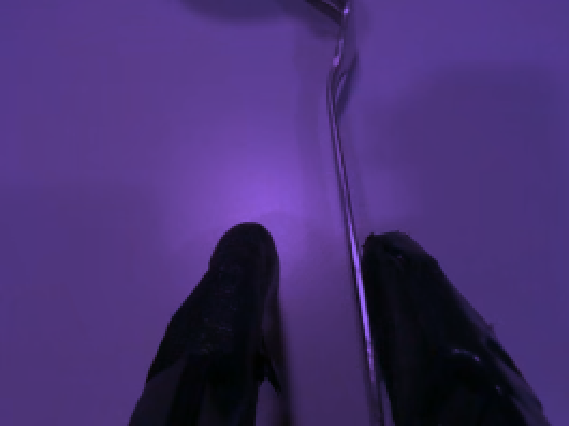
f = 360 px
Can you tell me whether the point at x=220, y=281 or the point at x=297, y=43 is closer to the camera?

The point at x=220, y=281.

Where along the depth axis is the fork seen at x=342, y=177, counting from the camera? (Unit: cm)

11.2 centimetres.

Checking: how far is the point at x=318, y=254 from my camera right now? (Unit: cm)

10.8 centimetres.

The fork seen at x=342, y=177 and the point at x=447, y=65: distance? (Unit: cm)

5.4 centimetres.

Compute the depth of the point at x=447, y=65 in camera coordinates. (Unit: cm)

12.0 centimetres.

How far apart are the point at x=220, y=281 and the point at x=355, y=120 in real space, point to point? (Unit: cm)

7.1 centimetres.

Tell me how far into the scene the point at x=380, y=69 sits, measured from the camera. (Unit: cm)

11.9 centimetres.

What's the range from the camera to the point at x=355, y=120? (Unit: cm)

11.6 centimetres.

